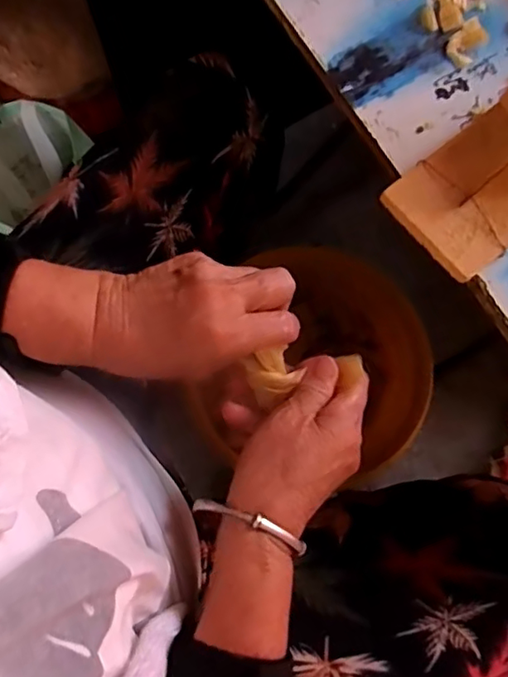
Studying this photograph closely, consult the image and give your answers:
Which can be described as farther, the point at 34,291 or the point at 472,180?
the point at 472,180

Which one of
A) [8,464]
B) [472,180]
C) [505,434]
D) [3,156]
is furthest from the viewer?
[505,434]

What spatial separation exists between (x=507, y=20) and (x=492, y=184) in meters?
0.128

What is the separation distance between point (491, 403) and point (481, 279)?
19.80 inches

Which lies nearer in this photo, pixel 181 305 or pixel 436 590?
pixel 181 305

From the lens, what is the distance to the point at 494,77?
379 mm

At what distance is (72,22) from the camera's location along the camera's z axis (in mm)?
792

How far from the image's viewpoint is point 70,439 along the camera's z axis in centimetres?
29.8

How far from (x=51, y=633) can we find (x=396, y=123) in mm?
339

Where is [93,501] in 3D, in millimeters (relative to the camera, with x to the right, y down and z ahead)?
(-80, 81, 283)

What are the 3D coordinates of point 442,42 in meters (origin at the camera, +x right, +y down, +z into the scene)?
(0.124, -0.197, 0.381)

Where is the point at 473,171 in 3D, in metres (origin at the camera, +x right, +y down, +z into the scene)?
(0.133, -0.102, 0.352)

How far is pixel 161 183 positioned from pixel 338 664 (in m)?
0.366

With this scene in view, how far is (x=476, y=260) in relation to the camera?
13.54 inches

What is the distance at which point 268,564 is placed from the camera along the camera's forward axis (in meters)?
0.305

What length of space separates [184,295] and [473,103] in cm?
22.9

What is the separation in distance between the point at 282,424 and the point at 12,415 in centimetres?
15.9

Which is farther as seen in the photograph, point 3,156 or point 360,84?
point 3,156

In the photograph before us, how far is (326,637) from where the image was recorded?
15.41 inches

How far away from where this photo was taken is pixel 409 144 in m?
0.368

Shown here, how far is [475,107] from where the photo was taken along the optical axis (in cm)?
37.6

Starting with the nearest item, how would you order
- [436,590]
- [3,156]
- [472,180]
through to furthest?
[472,180] < [436,590] < [3,156]

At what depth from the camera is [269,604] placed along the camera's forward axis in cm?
30.3
